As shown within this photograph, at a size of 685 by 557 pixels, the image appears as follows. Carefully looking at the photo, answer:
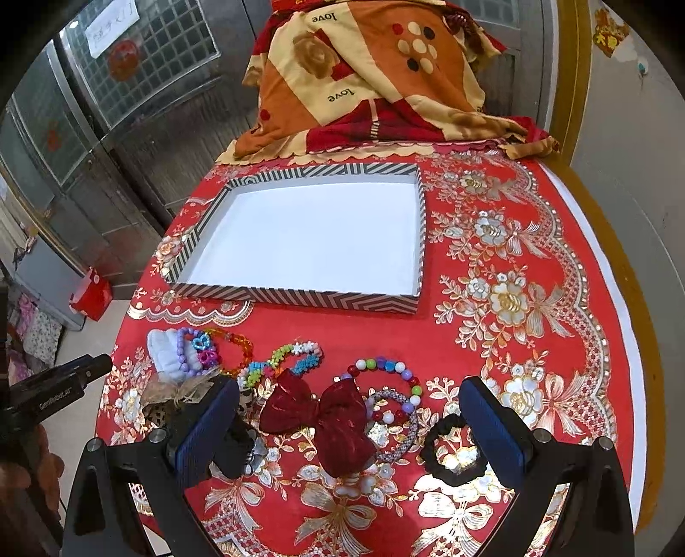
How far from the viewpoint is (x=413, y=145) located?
0.426m

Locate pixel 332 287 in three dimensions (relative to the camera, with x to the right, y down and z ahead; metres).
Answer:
(-0.014, -0.018, 0.290)

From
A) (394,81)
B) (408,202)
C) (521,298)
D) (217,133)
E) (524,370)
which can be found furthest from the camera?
(217,133)

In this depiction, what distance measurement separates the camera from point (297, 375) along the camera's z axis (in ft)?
0.797

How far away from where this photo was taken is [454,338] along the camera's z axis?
239 millimetres

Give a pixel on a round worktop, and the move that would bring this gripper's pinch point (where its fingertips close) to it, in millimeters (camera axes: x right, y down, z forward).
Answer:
[570, 274], offset (282, -73, 112)

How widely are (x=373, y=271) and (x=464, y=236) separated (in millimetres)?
128

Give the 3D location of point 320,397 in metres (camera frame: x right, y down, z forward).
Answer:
(-0.023, 0.086, 0.233)

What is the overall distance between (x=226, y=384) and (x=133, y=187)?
134.5cm

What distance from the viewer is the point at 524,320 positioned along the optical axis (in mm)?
230

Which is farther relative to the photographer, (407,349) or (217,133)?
(217,133)

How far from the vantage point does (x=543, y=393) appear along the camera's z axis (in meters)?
0.189

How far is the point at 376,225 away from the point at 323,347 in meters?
0.170

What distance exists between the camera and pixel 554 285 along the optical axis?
0.789ft

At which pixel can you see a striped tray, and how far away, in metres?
(300,297), 0.263 metres

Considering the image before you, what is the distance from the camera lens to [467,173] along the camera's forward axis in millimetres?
364

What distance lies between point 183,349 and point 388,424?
22.3cm

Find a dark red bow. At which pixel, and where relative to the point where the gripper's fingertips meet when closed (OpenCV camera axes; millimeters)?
(328, 414), offset (-15, 53, 74)

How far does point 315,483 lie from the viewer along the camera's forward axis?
0.632 feet

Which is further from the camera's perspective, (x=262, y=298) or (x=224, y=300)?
(x=224, y=300)

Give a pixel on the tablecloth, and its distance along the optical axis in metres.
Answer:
(505, 300), 0.246 metres
